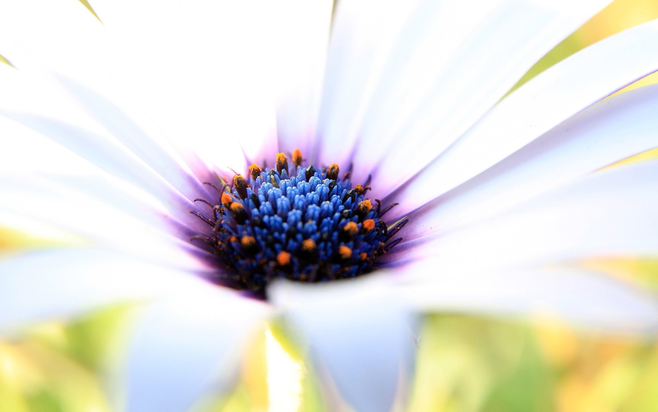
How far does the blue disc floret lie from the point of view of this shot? 0.064 m
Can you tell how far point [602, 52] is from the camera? 0.061 m
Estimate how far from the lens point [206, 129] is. 0.069 m
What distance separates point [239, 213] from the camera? 0.064 m
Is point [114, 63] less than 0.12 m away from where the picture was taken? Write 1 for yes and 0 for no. 1
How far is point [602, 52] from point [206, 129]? 0.029 m
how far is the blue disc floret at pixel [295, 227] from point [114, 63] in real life 0.017 m
